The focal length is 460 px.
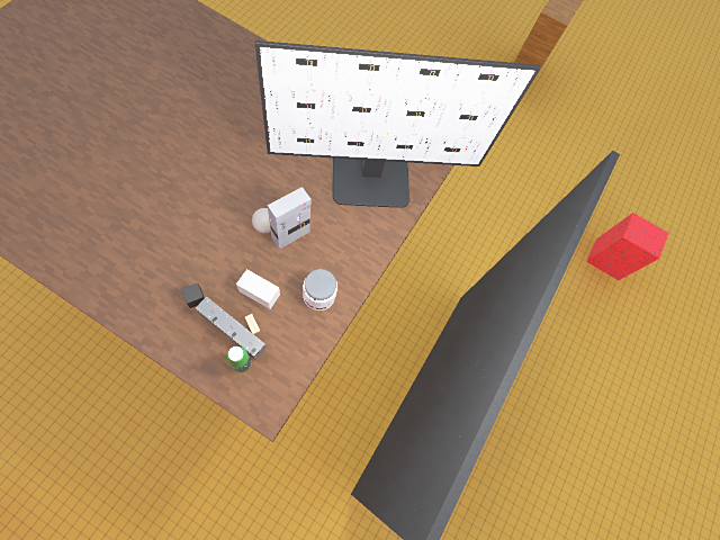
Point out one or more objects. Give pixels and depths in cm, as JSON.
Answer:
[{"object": "jar", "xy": [320, 289], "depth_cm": 109.6}, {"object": "block", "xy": [192, 295], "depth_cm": 111.1}, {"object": "box", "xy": [231, 327], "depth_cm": 108.8}]

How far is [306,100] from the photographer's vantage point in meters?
1.021

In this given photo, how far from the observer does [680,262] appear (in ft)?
7.958

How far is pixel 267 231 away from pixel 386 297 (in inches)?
41.66

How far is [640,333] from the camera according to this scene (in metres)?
2.250

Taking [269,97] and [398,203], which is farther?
[398,203]

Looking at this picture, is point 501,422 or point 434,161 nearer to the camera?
point 434,161

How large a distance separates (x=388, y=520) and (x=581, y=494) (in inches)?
50.47

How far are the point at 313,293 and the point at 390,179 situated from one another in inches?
17.47

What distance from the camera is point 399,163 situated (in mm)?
1355

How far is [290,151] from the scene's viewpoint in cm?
119.2

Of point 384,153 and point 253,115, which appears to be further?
point 253,115

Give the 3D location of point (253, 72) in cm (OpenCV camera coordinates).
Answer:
(-32.8, -60.9, 142.7)

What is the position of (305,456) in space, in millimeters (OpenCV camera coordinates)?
(-221, 754, 1875)

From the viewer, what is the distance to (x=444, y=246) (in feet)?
7.538

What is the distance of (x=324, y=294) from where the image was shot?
3.587ft

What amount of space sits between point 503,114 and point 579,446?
1.602m

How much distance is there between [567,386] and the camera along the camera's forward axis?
6.923 ft
